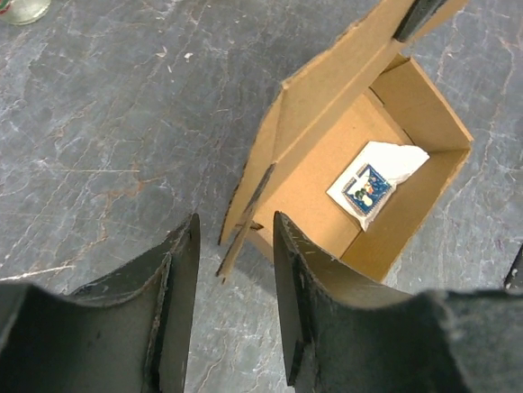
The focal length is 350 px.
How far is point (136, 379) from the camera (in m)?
0.065
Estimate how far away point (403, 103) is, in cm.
30.4
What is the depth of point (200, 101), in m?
0.324
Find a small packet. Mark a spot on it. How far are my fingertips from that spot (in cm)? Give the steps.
Where the fingertips would meet: pixel (234, 223), depth: about 14.9 cm
Small packet: pixel (383, 165), depth: about 31.3 cm
Ahead = object depth - fingertip depth = 31.3 - 14.9 = 16.4 cm
Right of the fingertips: about 13.0 cm
Down from the fingertips: about -3.0 cm
Total distance = sqrt(ahead^2 + right^2 + down^2) = sqrt(16.4^2 + 13.0^2 + (-3.0)^2) = 21.1 cm
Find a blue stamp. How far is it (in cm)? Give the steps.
Pixel: (365, 189)
Edge pixels: (353, 178), (379, 202)
Span in the image = sqrt((379 - 353)^2 + (202 - 178)^2) = 35 px
Actual span: about 3.1 cm
Depth = focal length * actual span / span in the image = 350 * 3.1 / 35 = 31.0 cm
